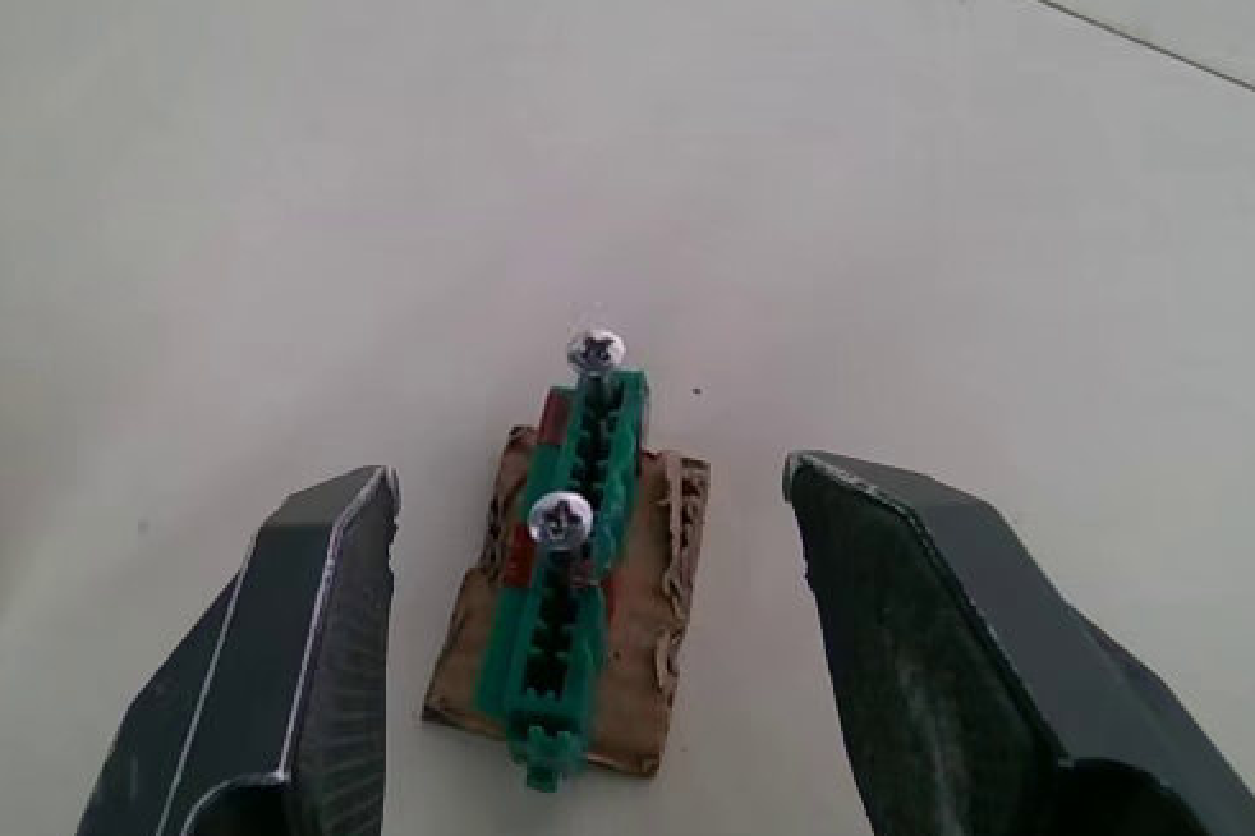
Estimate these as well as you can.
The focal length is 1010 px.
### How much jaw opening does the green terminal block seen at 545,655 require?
about 1.2 cm

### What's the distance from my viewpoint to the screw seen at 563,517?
about 10.9 cm

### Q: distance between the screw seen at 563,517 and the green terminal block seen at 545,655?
about 1.5 cm

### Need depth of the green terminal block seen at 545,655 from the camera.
about 10.7 cm

